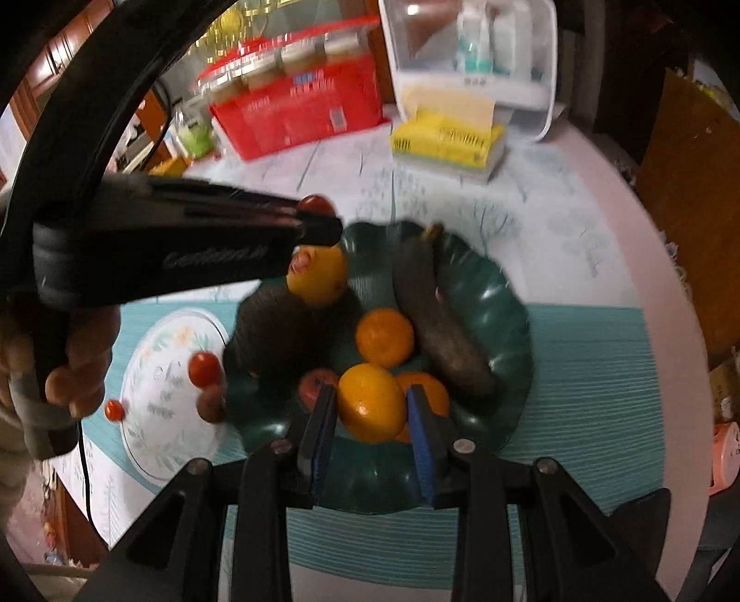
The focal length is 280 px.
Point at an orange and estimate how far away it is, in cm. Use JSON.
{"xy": [371, 406], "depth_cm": 10.4}
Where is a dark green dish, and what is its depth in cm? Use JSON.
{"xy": [368, 479], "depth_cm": 16.1}
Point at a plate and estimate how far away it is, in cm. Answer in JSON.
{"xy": [163, 429], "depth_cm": 21.9}
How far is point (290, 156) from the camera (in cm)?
42.8
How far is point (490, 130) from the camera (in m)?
0.277
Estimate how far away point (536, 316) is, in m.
0.211
